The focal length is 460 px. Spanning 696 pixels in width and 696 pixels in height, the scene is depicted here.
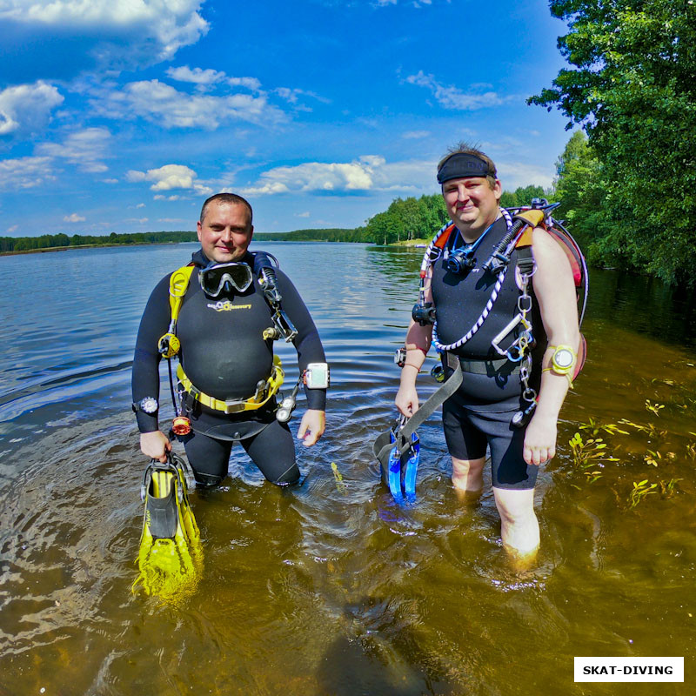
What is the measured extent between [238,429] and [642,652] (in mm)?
2985

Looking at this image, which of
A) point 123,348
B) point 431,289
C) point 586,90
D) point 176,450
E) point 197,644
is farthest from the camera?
point 586,90

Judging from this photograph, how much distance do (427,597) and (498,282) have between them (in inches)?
84.5

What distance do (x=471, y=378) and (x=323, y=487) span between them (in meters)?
2.24

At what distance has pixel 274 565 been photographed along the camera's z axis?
11.5 ft

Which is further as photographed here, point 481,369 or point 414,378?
point 414,378

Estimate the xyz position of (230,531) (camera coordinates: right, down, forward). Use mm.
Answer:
(-1002, 1556, 3945)

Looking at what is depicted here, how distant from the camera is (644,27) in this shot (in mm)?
11211

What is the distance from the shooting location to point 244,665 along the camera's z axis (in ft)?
8.61

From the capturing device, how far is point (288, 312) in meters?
3.66

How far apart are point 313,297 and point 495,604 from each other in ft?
58.0

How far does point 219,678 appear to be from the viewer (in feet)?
8.38

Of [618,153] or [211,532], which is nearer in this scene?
[211,532]

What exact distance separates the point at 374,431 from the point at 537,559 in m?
2.90

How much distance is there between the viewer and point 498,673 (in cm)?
255

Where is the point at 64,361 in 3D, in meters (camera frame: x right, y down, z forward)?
(-5.79, 0.28, 9.50)

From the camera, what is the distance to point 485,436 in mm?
3590

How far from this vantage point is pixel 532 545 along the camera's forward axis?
3.23 meters

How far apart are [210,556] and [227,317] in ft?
6.09

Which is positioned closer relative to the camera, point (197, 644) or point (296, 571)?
point (197, 644)

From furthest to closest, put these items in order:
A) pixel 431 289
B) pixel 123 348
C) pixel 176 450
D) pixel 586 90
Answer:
1. pixel 586 90
2. pixel 123 348
3. pixel 176 450
4. pixel 431 289

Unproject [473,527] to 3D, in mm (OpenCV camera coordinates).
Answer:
(1055, 1508, 3896)

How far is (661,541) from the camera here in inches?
143
